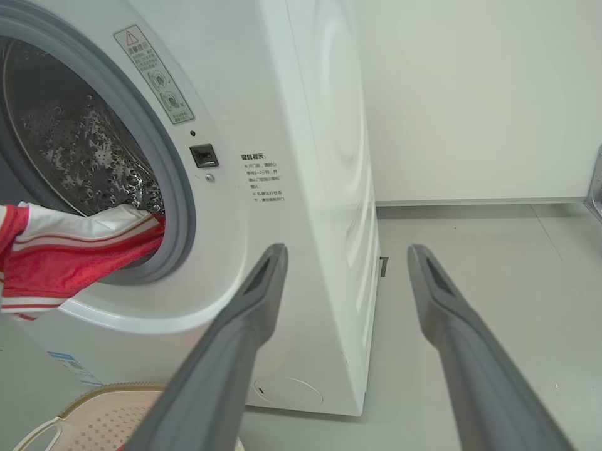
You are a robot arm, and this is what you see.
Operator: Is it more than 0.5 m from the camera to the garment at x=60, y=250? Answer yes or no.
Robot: No
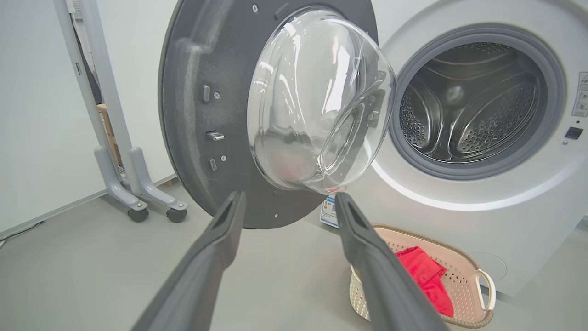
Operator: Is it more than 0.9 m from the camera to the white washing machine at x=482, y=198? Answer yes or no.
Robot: No
